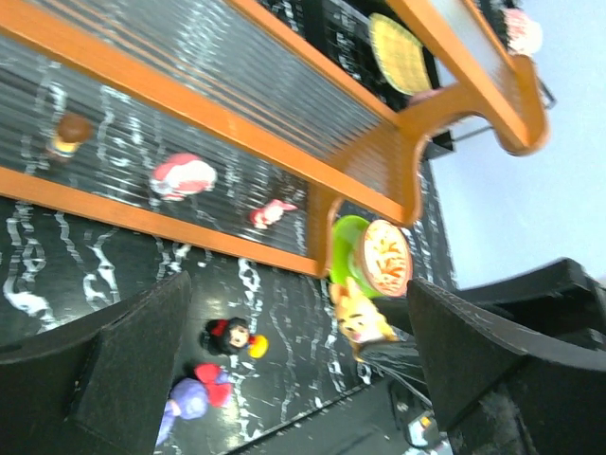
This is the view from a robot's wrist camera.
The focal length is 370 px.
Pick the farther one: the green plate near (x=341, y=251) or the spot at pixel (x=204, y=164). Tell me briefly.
The green plate near (x=341, y=251), by depth.
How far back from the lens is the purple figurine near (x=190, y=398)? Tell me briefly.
Somewhere near 337 mm.
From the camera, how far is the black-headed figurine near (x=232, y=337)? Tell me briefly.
Looks like 381 mm.
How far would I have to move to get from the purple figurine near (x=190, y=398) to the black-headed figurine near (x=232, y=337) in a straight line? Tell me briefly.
Looks like 69 mm.
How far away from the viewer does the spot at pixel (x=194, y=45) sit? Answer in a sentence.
The camera is 274 mm from the spot at pixel (x=194, y=45).
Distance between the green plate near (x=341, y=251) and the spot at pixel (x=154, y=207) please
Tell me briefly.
Best guess: 283 mm.
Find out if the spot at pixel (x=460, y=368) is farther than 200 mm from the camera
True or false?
False.
